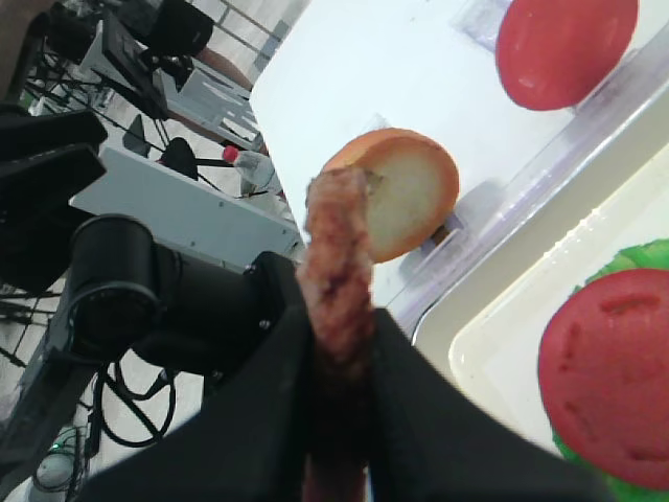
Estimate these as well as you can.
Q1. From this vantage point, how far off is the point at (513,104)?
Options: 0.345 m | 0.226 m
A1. 0.345 m

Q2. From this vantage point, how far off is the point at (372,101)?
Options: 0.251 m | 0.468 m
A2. 0.468 m

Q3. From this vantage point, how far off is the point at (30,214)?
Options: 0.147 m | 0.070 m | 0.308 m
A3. 0.308 m

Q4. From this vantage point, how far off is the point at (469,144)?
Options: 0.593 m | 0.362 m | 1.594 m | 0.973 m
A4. 0.362 m

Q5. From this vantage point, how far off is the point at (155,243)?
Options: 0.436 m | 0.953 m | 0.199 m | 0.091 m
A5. 0.436 m

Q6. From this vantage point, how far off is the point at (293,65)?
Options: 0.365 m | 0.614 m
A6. 0.614 m

